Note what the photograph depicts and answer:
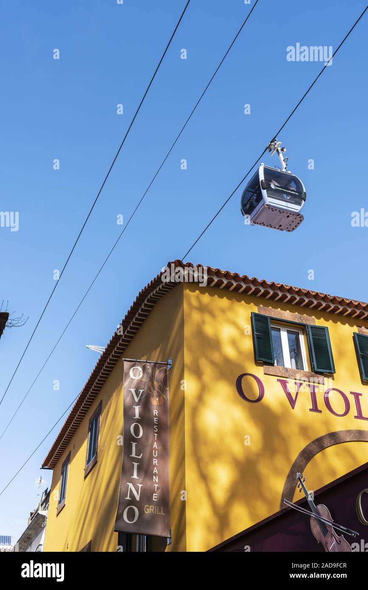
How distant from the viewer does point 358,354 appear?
39.3 ft

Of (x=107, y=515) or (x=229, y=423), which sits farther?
(x=107, y=515)

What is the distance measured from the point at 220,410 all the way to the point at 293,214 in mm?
4167

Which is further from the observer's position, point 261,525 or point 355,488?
point 261,525

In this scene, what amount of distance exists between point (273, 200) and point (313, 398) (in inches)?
151

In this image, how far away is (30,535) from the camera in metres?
25.4

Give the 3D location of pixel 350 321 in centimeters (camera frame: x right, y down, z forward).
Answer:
(346, 55, 1243)

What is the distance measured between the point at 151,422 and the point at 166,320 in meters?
2.21

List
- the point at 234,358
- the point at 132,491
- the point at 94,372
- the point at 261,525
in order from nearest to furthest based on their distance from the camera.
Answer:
the point at 261,525 → the point at 132,491 → the point at 234,358 → the point at 94,372

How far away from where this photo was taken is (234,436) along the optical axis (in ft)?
32.8

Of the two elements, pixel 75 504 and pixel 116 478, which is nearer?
pixel 116 478

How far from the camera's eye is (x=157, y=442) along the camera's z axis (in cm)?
968

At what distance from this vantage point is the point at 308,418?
1078 cm

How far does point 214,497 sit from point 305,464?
6.40 ft

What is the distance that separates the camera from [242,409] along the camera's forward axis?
33.7ft

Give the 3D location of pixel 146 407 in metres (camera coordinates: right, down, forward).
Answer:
(-0.62, 1.85, 9.86)

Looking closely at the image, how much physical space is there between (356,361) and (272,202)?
140 inches

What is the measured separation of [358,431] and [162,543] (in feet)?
13.8

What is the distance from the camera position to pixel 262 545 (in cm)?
714

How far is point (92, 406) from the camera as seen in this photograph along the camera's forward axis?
1536 centimetres

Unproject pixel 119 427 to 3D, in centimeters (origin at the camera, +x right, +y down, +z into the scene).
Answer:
(-132, 271, 1230)

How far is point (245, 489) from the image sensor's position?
961cm

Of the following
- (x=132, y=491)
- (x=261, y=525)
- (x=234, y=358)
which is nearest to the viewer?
(x=261, y=525)
